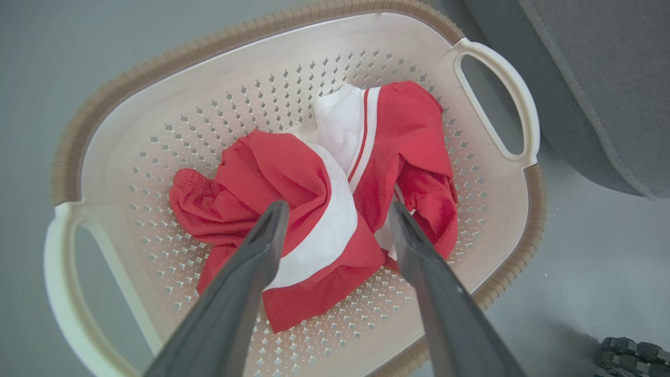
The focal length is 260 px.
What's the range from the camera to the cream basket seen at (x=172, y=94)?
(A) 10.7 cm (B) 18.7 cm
B
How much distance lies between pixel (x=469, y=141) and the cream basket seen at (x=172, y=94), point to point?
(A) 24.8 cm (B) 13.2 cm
A
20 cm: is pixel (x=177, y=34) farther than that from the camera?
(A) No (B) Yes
B
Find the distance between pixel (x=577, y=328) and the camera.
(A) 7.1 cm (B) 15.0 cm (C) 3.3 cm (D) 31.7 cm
D
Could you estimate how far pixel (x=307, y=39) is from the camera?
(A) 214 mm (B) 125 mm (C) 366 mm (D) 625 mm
A
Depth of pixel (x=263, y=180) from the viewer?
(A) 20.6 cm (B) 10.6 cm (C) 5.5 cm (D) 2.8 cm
A
